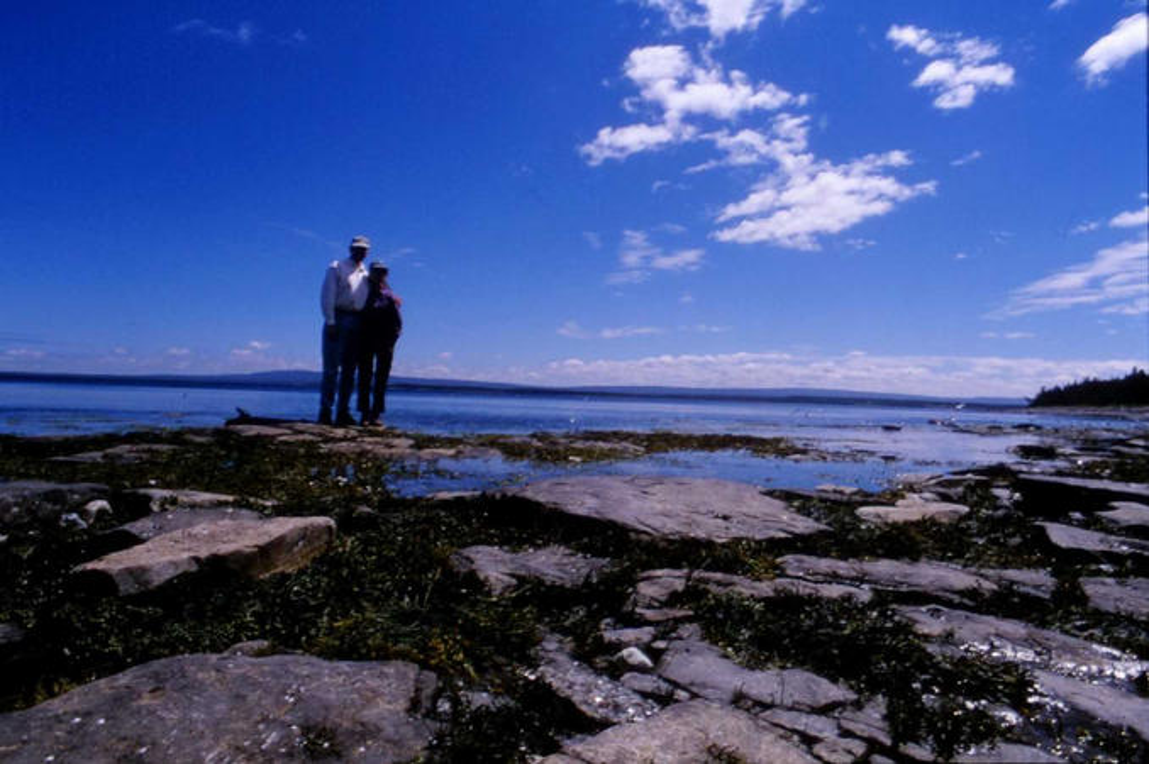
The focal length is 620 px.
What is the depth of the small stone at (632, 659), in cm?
291.6
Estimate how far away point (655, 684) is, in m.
2.709
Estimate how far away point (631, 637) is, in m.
3.210
